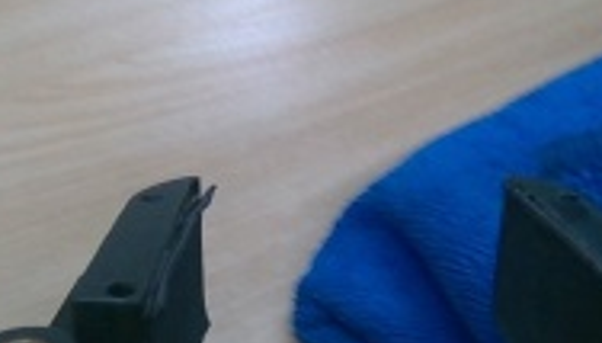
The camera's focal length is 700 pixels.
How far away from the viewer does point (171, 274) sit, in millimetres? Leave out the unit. 80
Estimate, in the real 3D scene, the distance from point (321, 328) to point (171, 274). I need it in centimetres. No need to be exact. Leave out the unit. 7
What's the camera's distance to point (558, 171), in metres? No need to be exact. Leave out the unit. 0.14
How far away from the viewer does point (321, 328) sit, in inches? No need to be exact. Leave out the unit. 6
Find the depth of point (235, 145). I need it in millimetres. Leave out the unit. 186
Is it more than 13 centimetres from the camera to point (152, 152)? yes
